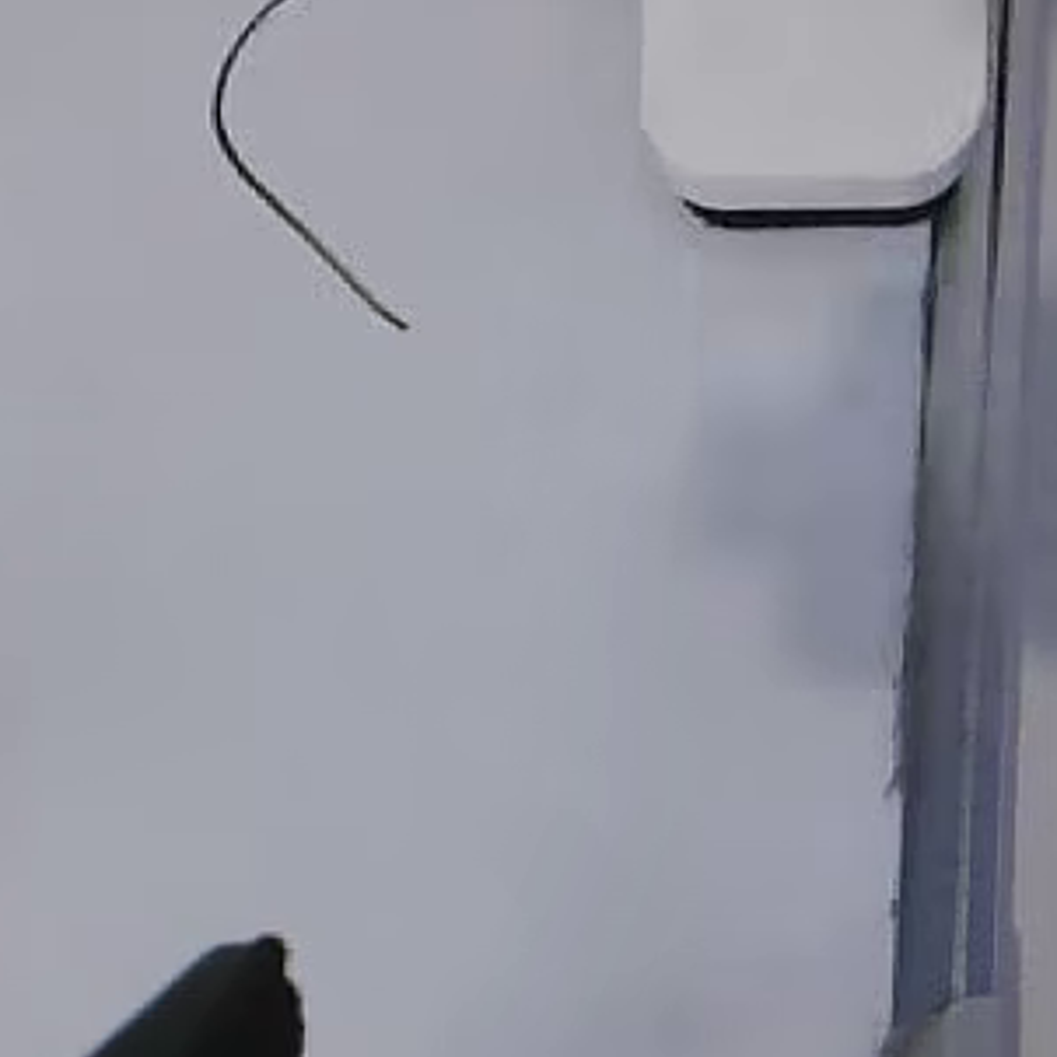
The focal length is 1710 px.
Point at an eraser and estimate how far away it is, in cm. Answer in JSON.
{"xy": [817, 50], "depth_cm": 30.1}
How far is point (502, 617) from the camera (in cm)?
30.4
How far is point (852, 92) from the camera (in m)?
0.299
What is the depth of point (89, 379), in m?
0.325
